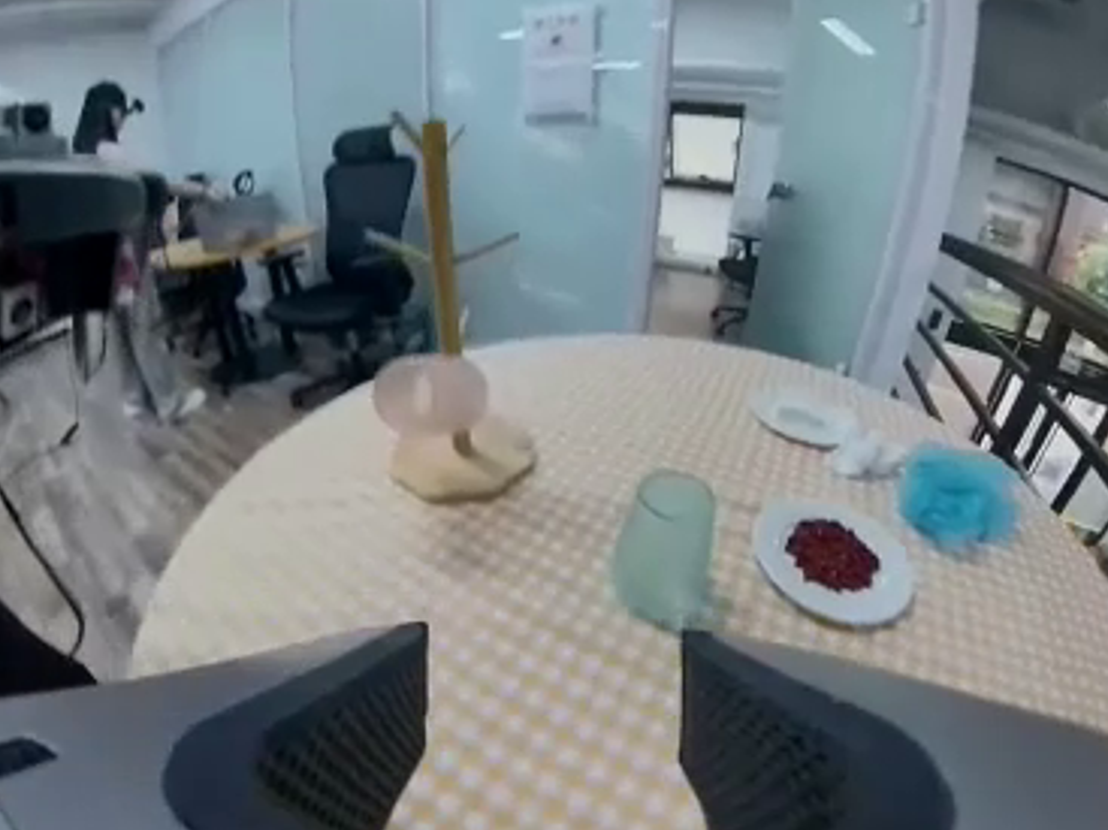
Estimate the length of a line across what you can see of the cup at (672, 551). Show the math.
True size ≈ 6.7 cm
Opposite edges: (617, 547), (710, 554)
Size in the image = √((710 - 617)² + (554 - 547)²) = 93 px
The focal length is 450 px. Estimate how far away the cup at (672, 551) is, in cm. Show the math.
Depth = focal length × true size / size in the image = 450 × 6.7 / 93 = 32.4 cm
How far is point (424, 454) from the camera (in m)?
0.483
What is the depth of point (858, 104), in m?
1.369
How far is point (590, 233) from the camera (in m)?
1.853
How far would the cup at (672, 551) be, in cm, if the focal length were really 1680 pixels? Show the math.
Depth = focal length × true size / size in the image = 1680 × 6.7 / 93 = 121.0 cm
